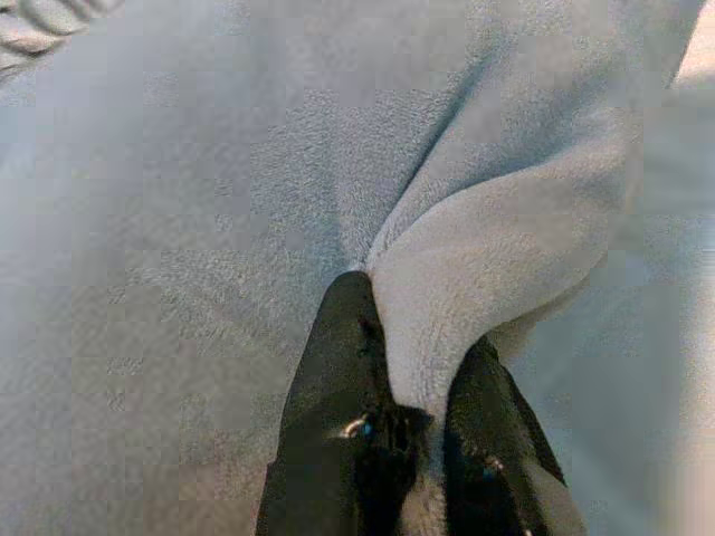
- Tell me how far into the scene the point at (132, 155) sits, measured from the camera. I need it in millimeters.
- Approximately 96 mm.
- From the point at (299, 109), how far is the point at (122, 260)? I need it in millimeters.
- That's roughly 49 mm.
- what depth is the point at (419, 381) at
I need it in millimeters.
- Roughly 61 mm from the viewpoint.
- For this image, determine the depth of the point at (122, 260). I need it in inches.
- It's roughly 3 in from the lens.
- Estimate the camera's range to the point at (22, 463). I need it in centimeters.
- It's roughly 7 cm from the lens.
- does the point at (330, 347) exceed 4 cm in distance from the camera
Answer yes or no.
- yes
